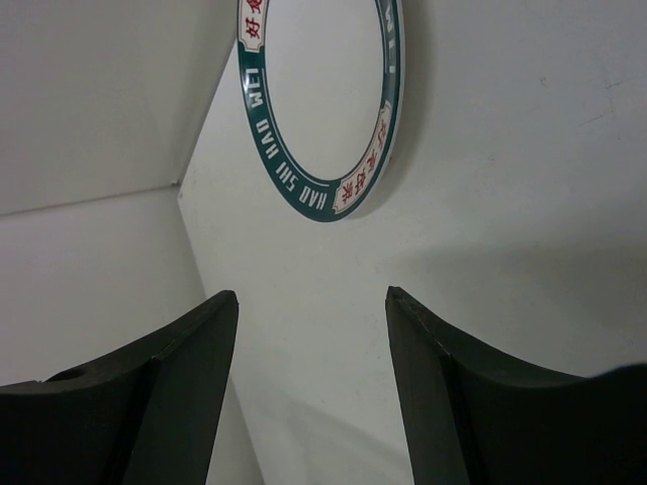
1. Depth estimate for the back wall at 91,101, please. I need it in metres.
~0.396 m.
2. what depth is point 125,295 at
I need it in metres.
~0.788 m.
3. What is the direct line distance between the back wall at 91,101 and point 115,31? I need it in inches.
~4.4 in.
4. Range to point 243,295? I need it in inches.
~21.2 in.
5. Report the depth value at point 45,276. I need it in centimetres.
~73.3 cm.
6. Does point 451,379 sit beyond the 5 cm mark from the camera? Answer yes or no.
Yes.
